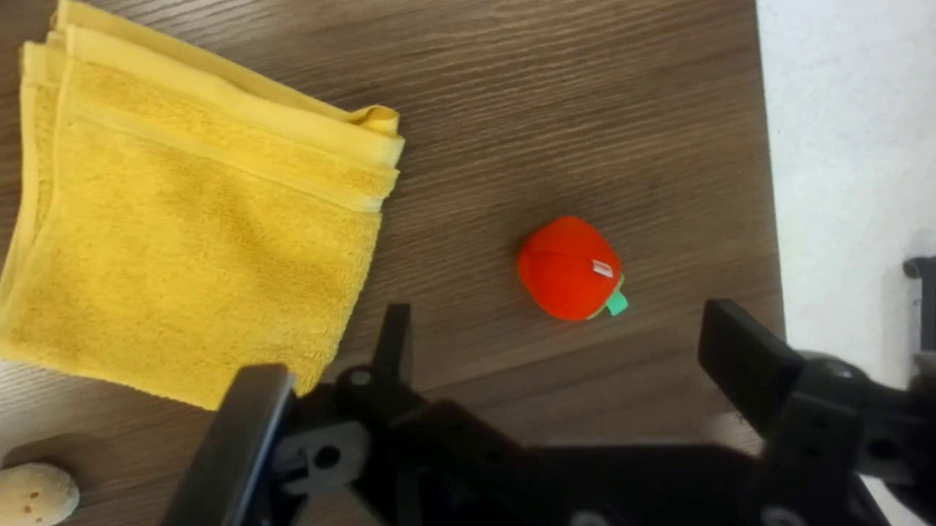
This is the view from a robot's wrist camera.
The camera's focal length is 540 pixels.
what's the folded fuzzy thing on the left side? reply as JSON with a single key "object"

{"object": "towel"}

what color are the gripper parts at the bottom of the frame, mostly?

They're mostly black.

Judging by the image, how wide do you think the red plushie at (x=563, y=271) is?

About 4.9 cm.

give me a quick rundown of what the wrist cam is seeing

A wood-grain surface with a folded yellow towel on the left and a small red plush toy with a green tip near the middle. A beige rounded object is partly in view at the bottom left, and there's a pale surface past the edge on the right. Dark gripper parts cover much of the bottom.

